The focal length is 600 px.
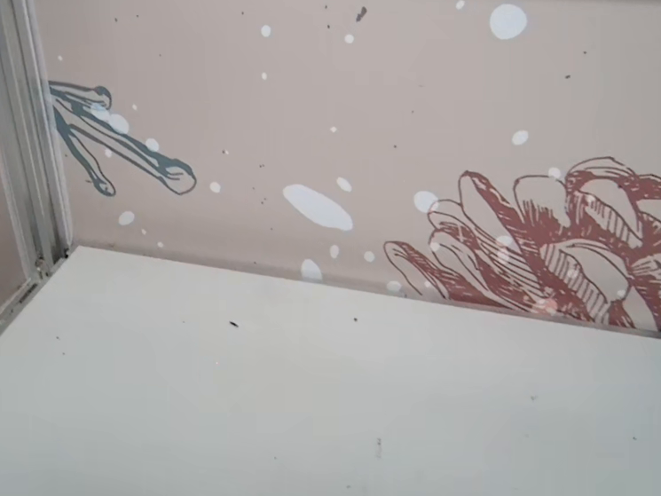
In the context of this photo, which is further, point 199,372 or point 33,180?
point 33,180

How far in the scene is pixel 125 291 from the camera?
0.492 meters

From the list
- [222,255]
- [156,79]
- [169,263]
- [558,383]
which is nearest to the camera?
[558,383]

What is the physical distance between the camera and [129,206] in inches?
21.91

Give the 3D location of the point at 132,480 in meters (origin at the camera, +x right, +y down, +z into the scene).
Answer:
(-0.121, 0.131, 0.351)

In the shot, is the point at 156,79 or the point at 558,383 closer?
the point at 558,383

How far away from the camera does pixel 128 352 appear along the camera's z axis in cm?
43.6

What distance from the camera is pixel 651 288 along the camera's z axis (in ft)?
1.724

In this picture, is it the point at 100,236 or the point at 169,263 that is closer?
the point at 169,263

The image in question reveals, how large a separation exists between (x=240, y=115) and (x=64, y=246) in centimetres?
23.4

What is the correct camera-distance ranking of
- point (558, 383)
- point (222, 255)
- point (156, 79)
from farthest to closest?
1. point (222, 255)
2. point (156, 79)
3. point (558, 383)

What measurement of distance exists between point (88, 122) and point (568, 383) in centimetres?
43.3

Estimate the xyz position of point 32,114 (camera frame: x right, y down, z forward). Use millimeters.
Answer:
(-273, -114, 505)

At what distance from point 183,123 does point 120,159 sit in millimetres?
75

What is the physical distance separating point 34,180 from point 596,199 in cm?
47.5

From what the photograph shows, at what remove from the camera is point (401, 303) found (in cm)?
50.8

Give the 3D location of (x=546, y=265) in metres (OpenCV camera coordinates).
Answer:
(0.169, 0.012, 0.528)

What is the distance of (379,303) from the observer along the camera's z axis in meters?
0.506

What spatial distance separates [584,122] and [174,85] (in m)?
0.317

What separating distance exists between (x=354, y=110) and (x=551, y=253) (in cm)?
19.2

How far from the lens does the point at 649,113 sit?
0.466 metres

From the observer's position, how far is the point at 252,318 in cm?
47.7

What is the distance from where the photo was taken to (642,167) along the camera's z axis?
1.589 ft
